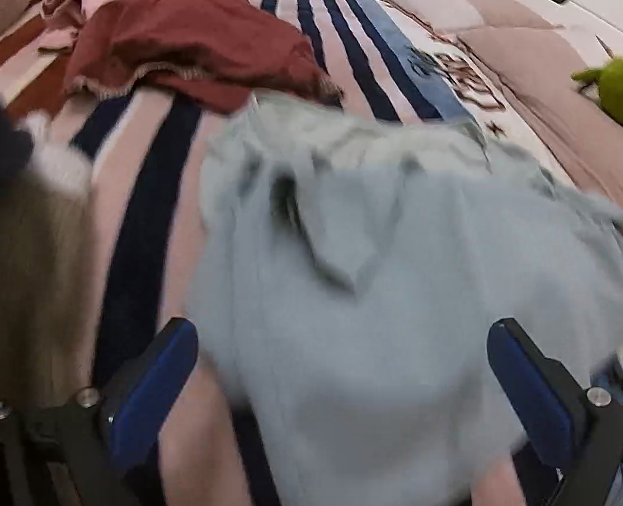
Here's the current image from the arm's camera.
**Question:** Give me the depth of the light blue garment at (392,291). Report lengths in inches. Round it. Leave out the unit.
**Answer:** 7

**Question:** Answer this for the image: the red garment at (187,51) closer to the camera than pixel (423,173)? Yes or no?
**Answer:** no

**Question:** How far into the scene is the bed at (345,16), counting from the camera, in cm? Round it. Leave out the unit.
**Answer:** 63

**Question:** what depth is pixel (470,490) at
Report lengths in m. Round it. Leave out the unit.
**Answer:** 0.14

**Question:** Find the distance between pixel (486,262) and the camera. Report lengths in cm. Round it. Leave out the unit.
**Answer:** 17

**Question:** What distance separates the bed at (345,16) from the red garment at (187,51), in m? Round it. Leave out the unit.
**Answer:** 0.51

